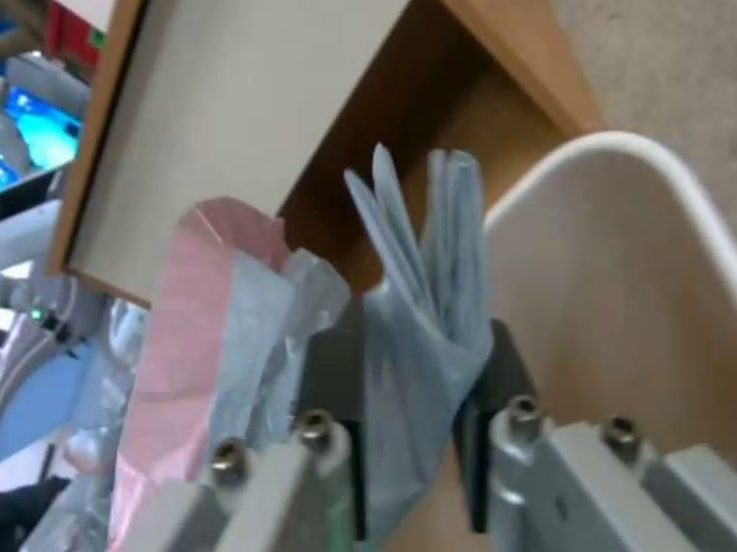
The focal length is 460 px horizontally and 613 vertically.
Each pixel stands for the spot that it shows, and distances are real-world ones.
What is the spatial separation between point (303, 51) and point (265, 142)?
0.078 meters

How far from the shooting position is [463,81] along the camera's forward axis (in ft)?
2.085

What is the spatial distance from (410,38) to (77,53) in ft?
2.099

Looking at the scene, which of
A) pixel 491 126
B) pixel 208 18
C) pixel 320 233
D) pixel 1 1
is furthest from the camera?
pixel 1 1

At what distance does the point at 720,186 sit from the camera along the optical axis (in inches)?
15.99

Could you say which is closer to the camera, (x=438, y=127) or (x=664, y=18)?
(x=664, y=18)

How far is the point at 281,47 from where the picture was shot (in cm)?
36.9

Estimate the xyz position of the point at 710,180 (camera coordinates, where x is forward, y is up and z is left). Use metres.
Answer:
(0.415, 0.065, -0.311)

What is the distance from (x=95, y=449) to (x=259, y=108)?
2.123ft

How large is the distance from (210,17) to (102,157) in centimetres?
14.2

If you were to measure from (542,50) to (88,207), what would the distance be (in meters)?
0.455

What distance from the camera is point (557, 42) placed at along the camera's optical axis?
21.09 inches

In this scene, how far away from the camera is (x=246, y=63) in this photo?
1.225ft

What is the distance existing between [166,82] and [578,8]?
51.5 centimetres

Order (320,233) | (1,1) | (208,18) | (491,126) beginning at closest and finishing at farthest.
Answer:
(208,18) < (491,126) < (320,233) < (1,1)

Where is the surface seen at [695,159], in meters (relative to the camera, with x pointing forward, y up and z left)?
(0.429, 0.082, -0.308)

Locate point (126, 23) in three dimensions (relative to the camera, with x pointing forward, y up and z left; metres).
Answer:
(0.317, 0.132, 0.168)

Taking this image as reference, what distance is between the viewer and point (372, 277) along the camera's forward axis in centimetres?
67.5

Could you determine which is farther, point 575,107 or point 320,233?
point 320,233

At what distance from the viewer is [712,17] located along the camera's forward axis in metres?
0.453

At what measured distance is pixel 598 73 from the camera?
1.790ft

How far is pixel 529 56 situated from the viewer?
16.05 inches

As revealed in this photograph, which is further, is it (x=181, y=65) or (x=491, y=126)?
(x=491, y=126)
